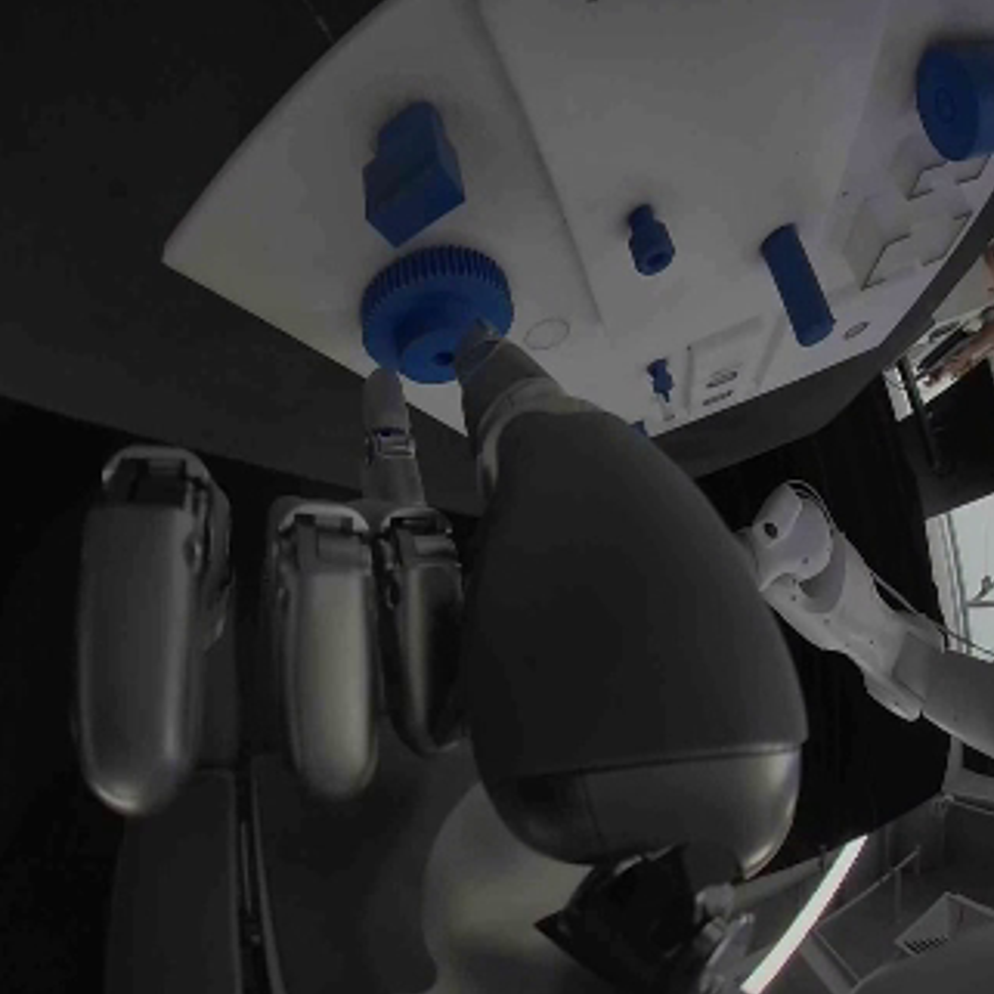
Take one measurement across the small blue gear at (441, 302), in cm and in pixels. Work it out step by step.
Real size ≈ 5.4 cm
Opposite edges: (376, 358), (493, 260)
Size in the image = √((493 - 376)² + (358 - 260)²) = 153 px
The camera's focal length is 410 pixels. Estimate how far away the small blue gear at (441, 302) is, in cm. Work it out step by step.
Distance from the camera = focal length · real size / size in the image = 410 · 5.4 / 153 = 14.5 cm
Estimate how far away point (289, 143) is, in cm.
9.1
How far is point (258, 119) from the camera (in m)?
0.089
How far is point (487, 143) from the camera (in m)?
0.104
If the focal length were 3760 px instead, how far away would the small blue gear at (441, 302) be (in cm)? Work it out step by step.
Distance from the camera = focal length · real size / size in the image = 3760 · 5.4 / 153 = 132.7 cm
